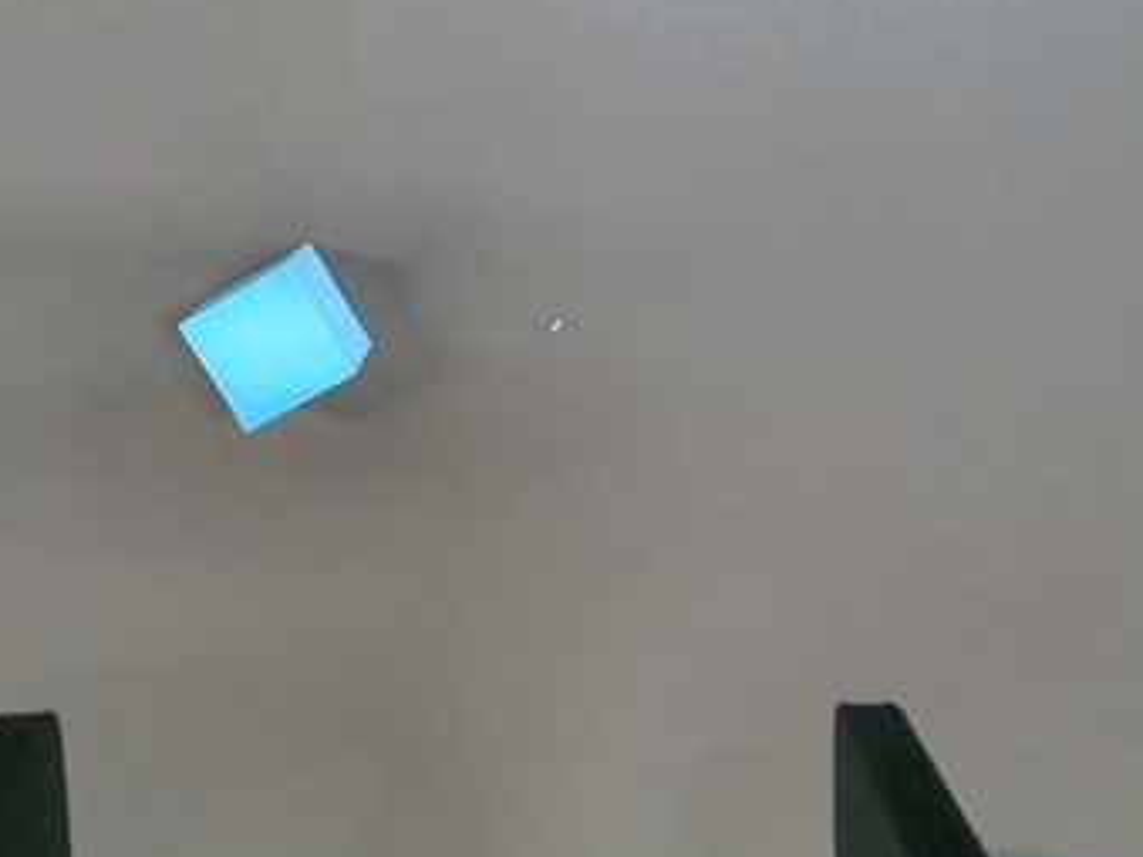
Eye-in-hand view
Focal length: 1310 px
The real-world width of the blue block is close to 7.7 cm.
